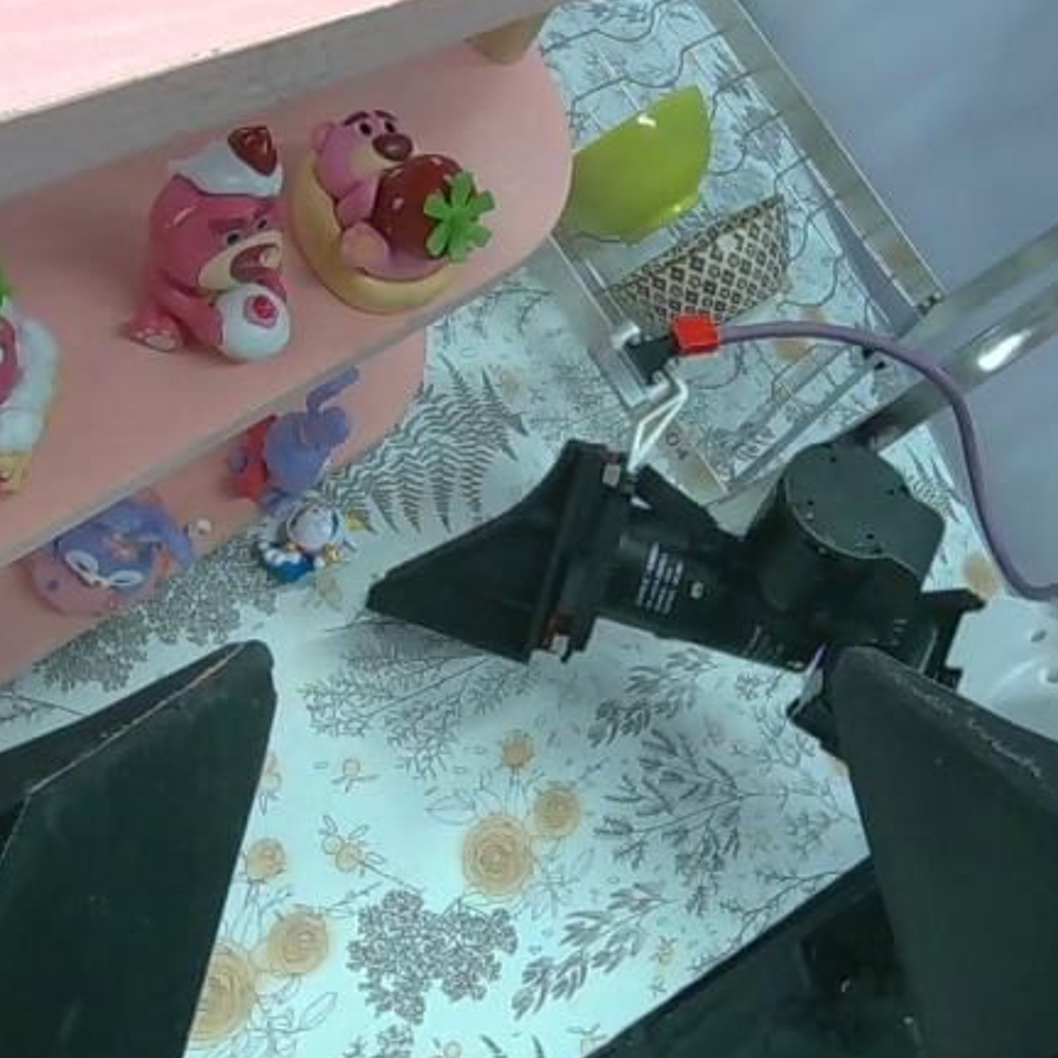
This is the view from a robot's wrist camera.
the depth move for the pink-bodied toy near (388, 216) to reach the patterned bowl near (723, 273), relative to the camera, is farther
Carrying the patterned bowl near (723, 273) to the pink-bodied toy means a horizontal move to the left in the frame.
